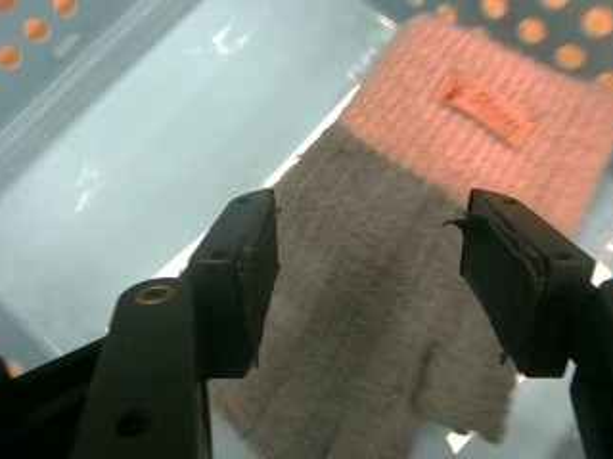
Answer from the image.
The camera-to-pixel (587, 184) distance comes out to 13.5 cm.
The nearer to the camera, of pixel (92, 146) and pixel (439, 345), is pixel (439, 345).
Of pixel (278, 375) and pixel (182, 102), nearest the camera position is pixel (278, 375).
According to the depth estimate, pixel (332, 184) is 15.0 cm from the camera.
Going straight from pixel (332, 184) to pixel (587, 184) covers 8.8 cm.
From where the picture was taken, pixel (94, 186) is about 17.8 cm away.
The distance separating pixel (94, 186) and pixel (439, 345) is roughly 14.9 cm.
